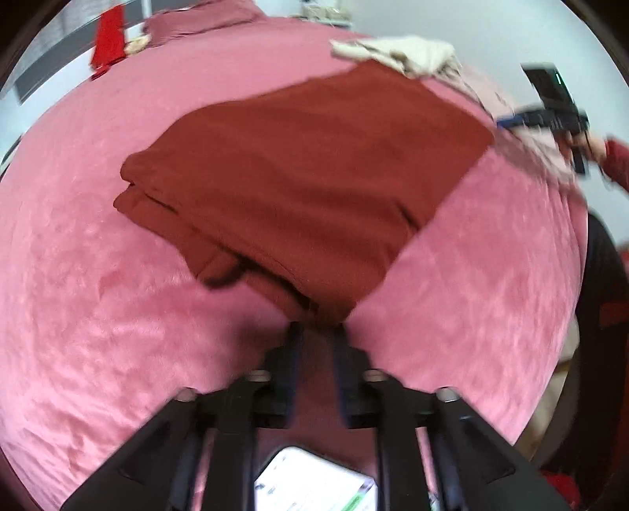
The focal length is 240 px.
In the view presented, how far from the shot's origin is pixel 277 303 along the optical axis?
14.0 cm

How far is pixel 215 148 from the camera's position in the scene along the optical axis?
172mm

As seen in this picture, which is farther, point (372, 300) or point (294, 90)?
point (294, 90)

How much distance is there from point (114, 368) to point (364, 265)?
0.184m

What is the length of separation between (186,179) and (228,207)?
4.6 cm

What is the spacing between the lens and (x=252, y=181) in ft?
0.525

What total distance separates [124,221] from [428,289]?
245 mm

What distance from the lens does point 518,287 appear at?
0.547 feet

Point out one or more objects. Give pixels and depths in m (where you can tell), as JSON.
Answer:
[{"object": "pink bed", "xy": [98, 315]}, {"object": "dark red garment", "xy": [303, 188], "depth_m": 0.163}]

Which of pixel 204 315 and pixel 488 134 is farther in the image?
pixel 488 134

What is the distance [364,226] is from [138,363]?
0.176m

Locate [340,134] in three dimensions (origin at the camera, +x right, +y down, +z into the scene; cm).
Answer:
(2.5, -12.0, 19.9)

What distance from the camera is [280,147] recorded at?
0.180 m

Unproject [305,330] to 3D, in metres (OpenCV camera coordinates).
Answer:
(-0.004, 0.037, 0.136)

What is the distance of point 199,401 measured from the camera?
68mm

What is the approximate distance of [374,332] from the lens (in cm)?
14.1

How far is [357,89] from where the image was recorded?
0.246 metres
